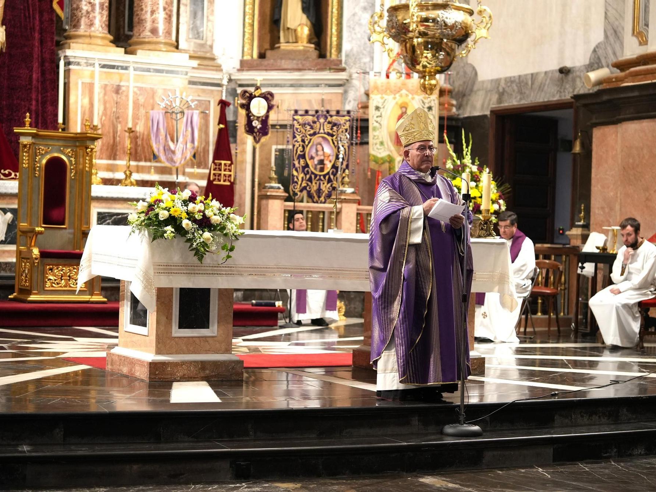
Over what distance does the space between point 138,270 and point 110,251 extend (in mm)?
739

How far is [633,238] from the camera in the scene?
31.9 ft

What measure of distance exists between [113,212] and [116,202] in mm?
138

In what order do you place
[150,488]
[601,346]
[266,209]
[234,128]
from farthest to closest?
[234,128] > [266,209] > [601,346] > [150,488]

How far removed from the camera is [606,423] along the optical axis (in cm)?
615

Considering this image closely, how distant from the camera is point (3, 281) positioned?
1100 cm

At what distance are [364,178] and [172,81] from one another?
3108 mm

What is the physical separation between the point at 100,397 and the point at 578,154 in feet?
29.4

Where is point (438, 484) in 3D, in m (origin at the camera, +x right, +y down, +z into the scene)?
(0.57, 1.24, 5.03)

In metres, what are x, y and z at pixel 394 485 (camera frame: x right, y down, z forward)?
(0.34, 1.23, 5.00)

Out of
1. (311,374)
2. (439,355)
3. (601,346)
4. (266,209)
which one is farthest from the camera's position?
(266,209)

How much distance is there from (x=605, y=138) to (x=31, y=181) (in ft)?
22.3

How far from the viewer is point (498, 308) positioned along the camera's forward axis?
10.1 metres

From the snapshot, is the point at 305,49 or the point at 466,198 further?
the point at 305,49

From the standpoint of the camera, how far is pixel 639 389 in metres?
6.58

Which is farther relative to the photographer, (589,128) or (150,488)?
(589,128)

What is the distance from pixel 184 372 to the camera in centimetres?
648

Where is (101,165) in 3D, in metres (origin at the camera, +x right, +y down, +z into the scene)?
(-3.17, -1.12, 13.67)

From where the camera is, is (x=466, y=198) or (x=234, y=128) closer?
(x=466, y=198)

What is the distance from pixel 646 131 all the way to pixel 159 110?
681 centimetres

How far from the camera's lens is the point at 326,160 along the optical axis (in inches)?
520

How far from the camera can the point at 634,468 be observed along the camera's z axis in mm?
5580

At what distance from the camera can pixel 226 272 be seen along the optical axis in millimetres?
6458
